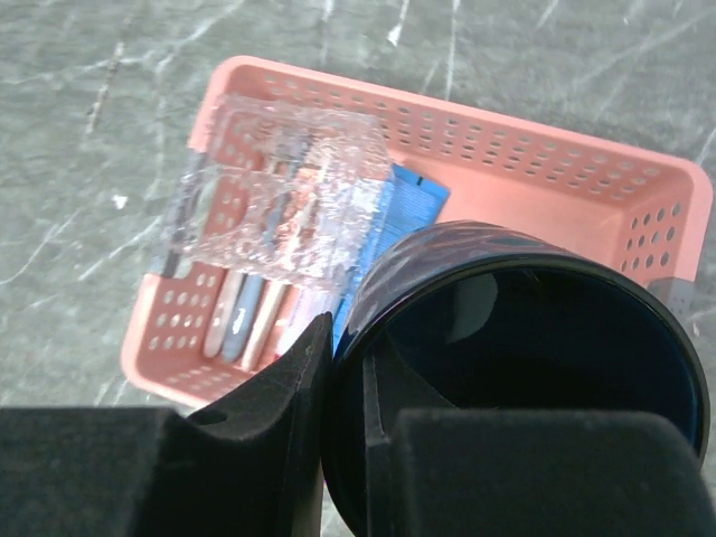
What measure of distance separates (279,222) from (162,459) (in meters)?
0.331

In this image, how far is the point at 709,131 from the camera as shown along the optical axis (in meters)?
0.342

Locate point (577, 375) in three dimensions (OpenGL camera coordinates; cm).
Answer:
(7.3, -3.5, -15.9)

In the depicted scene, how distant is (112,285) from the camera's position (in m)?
0.381

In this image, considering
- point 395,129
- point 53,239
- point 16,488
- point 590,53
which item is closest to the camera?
point 16,488

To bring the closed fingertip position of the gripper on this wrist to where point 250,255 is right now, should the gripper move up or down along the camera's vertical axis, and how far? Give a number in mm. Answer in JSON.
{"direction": "up", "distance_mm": 25}

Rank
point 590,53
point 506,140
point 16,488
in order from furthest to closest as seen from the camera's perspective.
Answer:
1. point 590,53
2. point 506,140
3. point 16,488

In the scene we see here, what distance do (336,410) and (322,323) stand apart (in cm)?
2.8

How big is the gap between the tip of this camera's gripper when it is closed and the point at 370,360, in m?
0.045

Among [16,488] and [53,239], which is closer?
[16,488]

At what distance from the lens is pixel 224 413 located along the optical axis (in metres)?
0.077

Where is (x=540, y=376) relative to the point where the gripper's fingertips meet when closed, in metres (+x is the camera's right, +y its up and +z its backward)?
(0.070, -0.021, -0.026)

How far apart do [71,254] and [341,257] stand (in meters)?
0.223

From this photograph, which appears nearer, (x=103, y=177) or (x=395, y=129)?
(x=395, y=129)

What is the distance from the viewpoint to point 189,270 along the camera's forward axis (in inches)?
12.59

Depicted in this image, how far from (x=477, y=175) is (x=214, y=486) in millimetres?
335

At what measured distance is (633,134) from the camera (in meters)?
0.348

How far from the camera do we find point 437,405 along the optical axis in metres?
0.081

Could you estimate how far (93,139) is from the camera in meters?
0.396

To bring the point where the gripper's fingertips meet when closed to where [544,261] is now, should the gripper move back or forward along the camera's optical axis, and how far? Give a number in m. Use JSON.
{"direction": "back", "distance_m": 0.046}

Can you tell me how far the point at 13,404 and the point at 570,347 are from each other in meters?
0.412

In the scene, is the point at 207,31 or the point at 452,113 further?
the point at 207,31

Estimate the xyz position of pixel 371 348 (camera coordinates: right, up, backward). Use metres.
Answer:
(0.003, -0.018, -0.112)

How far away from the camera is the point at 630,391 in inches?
5.31

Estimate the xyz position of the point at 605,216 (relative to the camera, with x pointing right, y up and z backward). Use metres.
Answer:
(0.176, 0.037, -0.341)

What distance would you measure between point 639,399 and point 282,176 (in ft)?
0.948

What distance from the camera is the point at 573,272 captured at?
0.344ft
